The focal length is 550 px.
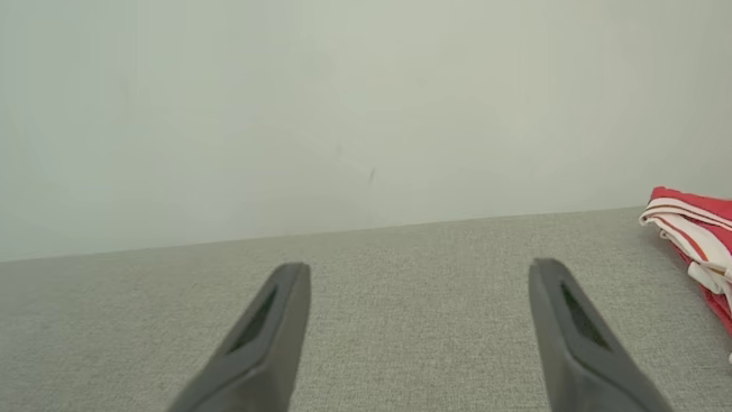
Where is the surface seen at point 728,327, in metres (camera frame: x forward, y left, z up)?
(0.273, -0.199, -0.066)

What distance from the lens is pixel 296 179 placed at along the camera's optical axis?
669mm

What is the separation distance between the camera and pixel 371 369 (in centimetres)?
29.8

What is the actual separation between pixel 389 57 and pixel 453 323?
14.19 inches

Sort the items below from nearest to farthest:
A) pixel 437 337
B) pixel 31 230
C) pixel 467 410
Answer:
1. pixel 467 410
2. pixel 437 337
3. pixel 31 230

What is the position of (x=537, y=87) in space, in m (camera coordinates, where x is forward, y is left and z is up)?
(0.580, -0.183, 0.128)

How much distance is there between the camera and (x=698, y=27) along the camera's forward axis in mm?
528

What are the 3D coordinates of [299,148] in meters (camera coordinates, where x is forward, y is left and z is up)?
(0.655, 0.074, 0.065)

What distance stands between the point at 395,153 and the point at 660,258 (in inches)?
13.35

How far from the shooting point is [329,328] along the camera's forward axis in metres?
0.344

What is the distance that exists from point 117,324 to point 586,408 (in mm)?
385

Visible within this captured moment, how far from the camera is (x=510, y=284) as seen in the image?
35.3 cm

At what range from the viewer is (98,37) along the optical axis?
0.656 m

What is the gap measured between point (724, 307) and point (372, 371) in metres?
0.203

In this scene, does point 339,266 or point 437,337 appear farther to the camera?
point 339,266

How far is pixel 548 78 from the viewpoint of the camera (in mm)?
574

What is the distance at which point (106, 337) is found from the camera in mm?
382

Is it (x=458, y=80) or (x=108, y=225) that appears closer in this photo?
(x=458, y=80)

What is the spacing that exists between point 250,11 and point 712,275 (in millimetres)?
513

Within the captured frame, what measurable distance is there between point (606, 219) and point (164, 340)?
345 millimetres

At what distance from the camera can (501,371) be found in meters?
0.277

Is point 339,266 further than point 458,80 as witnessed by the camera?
No

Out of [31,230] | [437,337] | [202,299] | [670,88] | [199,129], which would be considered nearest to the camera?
[437,337]
